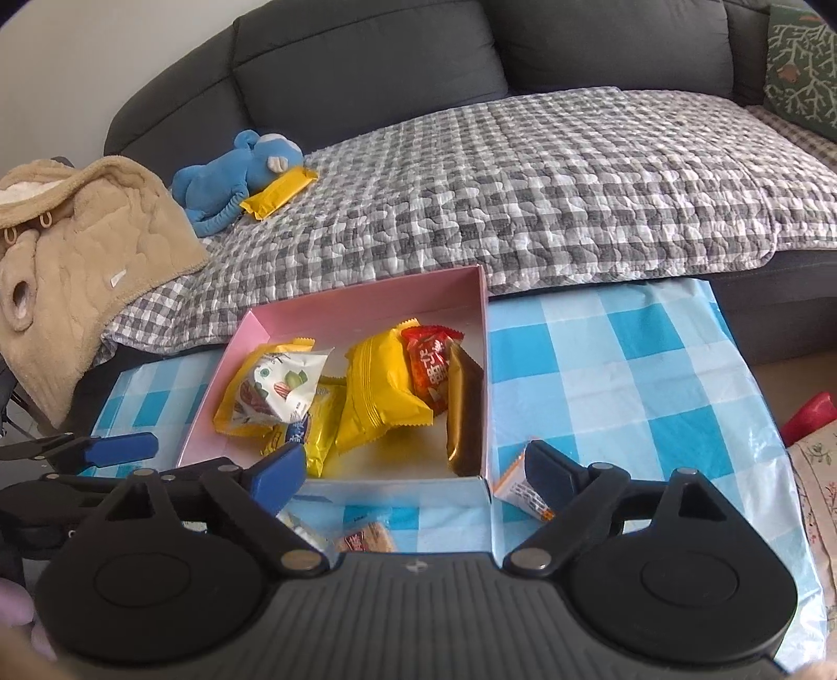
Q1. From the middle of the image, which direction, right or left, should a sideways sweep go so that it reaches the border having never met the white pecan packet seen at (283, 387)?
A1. right

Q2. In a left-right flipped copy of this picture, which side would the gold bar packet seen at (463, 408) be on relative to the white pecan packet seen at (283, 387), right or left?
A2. left

